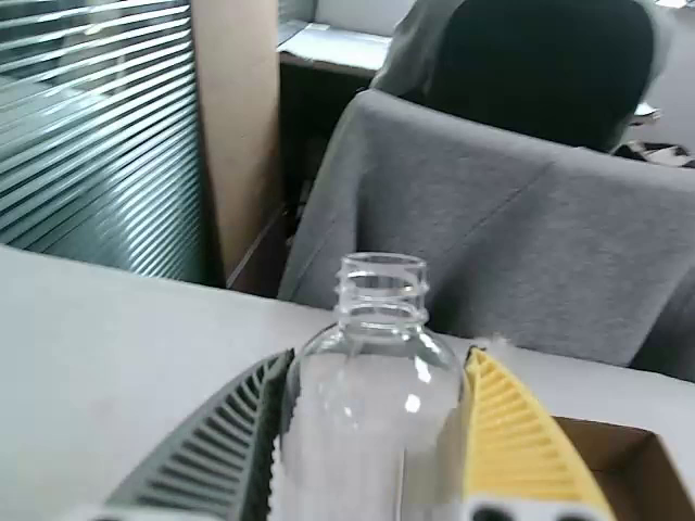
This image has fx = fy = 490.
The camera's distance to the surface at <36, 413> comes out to 15 inches.
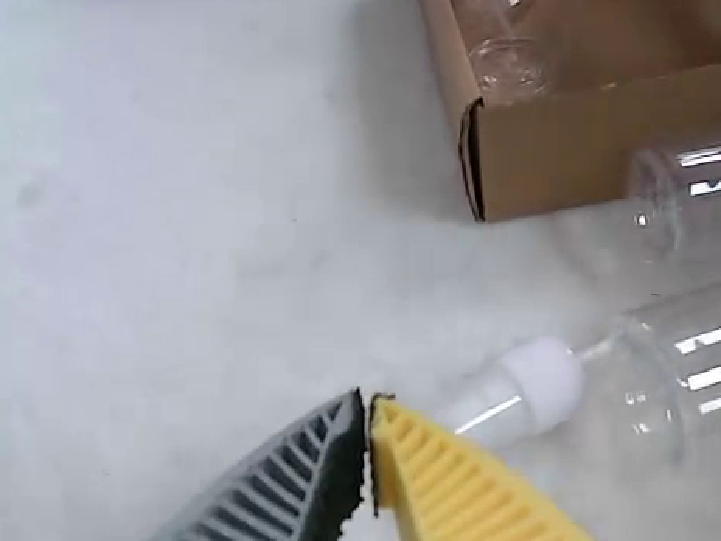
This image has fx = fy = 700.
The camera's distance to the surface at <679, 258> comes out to 10 inches.
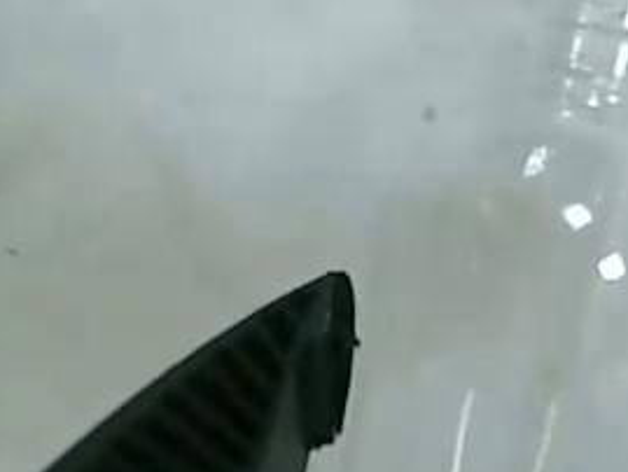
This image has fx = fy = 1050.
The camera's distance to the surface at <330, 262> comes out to 6 inches.
